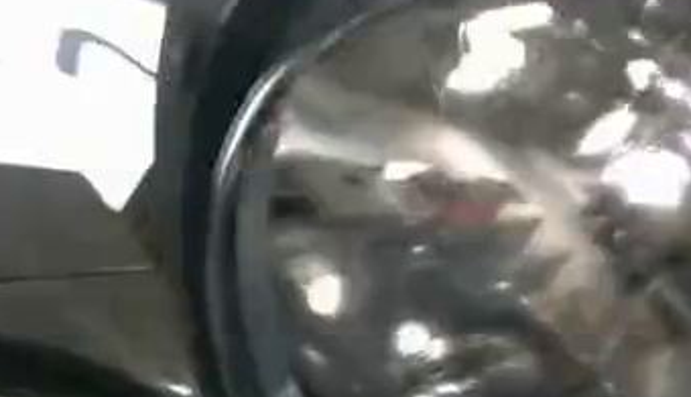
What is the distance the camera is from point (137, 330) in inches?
21.69

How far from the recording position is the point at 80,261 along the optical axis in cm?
57.6

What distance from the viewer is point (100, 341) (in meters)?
0.52

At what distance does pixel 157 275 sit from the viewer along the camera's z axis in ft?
2.05

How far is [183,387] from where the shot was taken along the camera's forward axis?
0.52 m

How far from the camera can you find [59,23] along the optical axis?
2895mm

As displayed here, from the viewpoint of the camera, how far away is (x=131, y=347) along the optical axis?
0.53 meters

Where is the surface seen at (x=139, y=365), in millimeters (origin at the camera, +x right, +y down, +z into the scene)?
(-153, 126, 519)

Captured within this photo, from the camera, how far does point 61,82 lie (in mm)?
2567

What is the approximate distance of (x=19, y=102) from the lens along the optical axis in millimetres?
2308
